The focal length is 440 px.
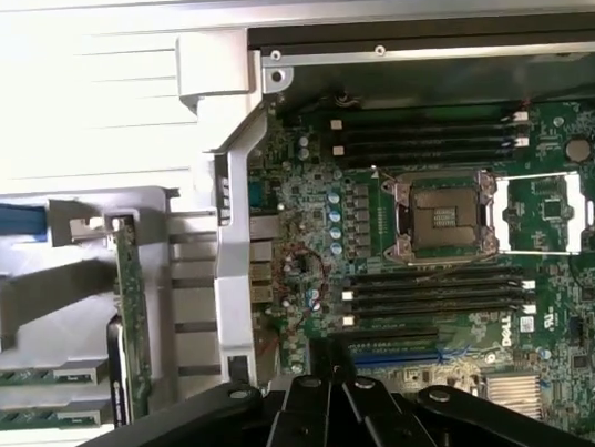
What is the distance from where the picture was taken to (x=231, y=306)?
211 millimetres

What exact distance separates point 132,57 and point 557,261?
401mm

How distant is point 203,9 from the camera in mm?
374

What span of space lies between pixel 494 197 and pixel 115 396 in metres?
0.327

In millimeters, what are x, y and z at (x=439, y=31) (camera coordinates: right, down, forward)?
(68, -91, 209)

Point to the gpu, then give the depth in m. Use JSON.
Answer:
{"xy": [130, 323], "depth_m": 0.310}

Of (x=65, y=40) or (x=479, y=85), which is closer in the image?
(x=479, y=85)

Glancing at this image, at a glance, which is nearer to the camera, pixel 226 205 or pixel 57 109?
pixel 226 205

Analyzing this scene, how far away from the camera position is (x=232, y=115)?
212mm

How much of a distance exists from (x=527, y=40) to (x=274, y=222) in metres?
0.198

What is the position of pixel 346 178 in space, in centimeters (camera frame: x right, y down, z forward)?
(4.0, -3.7, 36.2)

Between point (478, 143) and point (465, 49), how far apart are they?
0.541 feet

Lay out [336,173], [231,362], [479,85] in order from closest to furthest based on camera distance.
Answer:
1. [231,362]
2. [479,85]
3. [336,173]

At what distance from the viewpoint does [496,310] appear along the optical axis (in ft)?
1.189

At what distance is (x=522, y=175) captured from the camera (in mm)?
363

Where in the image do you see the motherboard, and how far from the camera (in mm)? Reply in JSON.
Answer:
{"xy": [439, 231], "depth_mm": 361}

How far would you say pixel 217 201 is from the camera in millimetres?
225

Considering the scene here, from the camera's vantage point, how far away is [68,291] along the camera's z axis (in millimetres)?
321

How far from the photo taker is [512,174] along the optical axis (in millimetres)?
363
